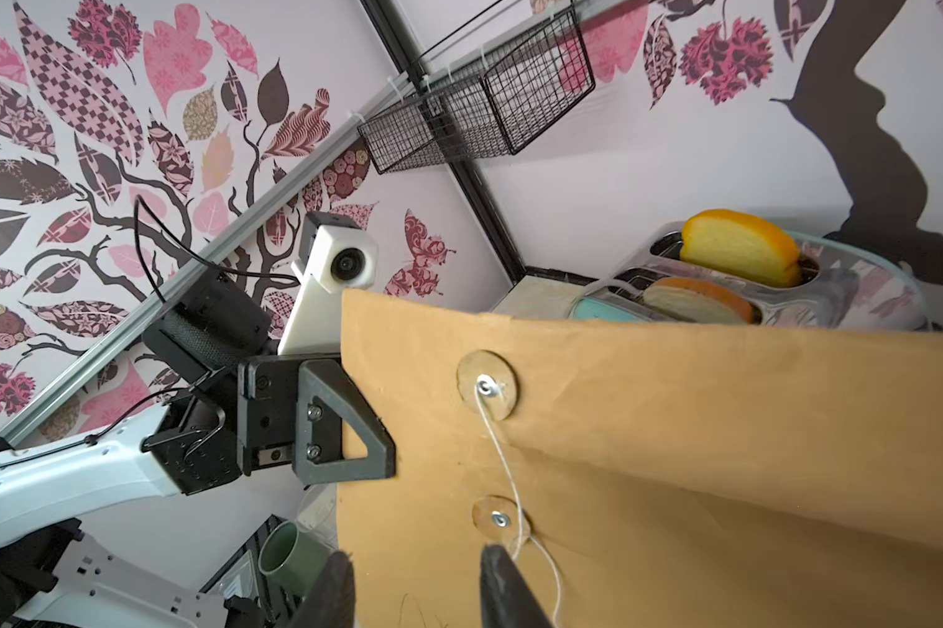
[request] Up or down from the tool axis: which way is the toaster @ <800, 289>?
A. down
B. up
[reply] A
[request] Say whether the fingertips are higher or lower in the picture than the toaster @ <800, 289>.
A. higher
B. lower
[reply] B
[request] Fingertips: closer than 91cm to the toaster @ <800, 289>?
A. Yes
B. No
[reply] A
